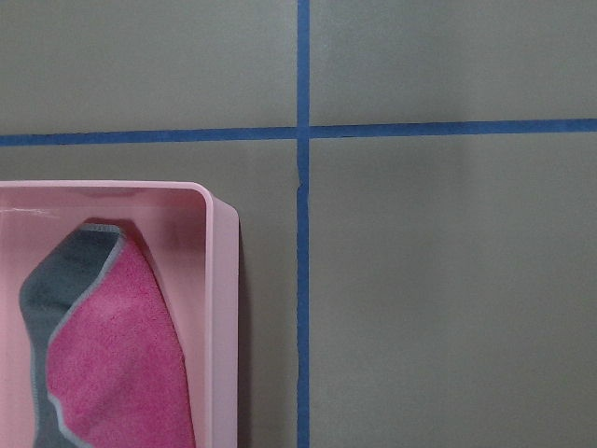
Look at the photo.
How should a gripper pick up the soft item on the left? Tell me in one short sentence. Pinch a raised fold gently and lift it straight up.
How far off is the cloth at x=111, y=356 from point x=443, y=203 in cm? Close to 29.3 cm.
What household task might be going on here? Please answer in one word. Laundry
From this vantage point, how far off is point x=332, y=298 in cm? It's roughly 35.9 cm from the lens.
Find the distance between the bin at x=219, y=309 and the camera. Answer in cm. 29.2 cm.
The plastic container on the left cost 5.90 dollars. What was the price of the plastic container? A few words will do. 5.90 dollars
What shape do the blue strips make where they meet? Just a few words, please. A cross
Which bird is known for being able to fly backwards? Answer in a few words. The hummingbird
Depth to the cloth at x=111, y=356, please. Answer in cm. Somewhere near 34.3 cm.
